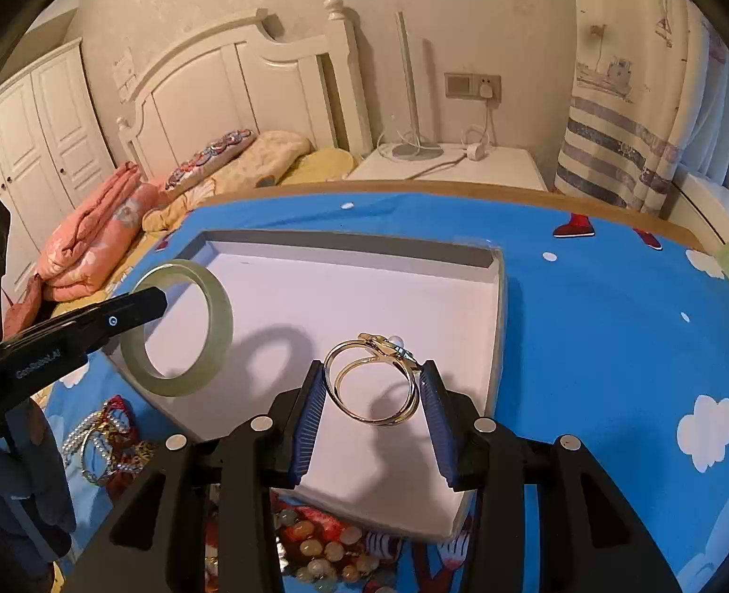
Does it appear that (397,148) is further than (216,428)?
Yes

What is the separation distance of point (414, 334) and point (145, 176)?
1.989 meters

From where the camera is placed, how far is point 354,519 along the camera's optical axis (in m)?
0.090

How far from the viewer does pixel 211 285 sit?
0.141m

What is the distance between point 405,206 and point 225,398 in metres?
0.232

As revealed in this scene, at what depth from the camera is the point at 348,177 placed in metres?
0.758

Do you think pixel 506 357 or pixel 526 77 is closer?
pixel 506 357

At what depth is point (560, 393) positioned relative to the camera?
132 mm

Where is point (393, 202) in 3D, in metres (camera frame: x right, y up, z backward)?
(0.029, 0.096, -0.285)

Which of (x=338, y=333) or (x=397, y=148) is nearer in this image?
(x=338, y=333)

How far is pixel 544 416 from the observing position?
0.126 meters

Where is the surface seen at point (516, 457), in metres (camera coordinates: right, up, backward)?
(0.039, -0.041, -0.059)

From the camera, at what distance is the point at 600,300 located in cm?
16.5

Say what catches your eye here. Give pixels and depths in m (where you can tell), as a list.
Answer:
- blue cloud-print cloth (606, 326): 0.150 m
- gold double-loop bangle (365, 414)
- white nightstand (464, 166): 0.680 m
- tray (251, 301): 0.226 m

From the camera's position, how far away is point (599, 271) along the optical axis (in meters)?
0.182

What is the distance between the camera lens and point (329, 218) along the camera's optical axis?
291 millimetres

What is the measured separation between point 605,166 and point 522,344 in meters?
0.583

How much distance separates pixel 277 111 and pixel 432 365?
110.9 centimetres
